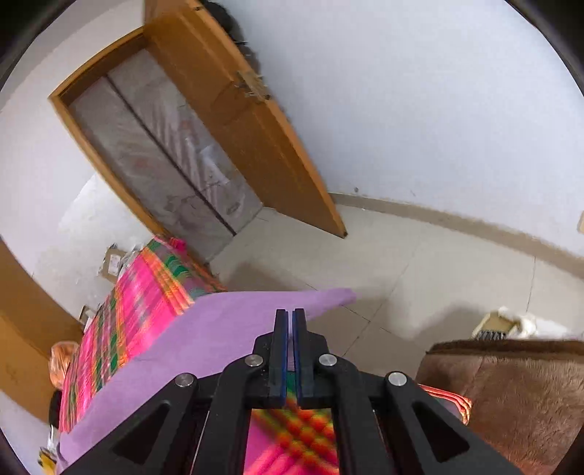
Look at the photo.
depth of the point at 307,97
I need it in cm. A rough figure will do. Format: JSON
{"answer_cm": 90}
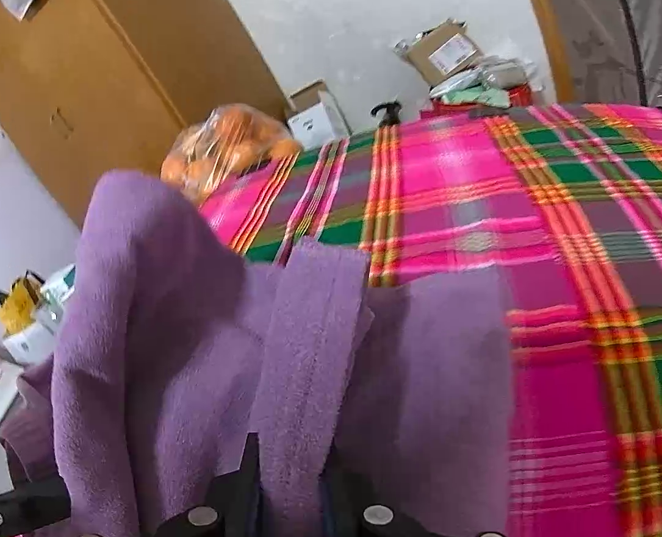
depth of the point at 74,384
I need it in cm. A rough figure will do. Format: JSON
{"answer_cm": 11}
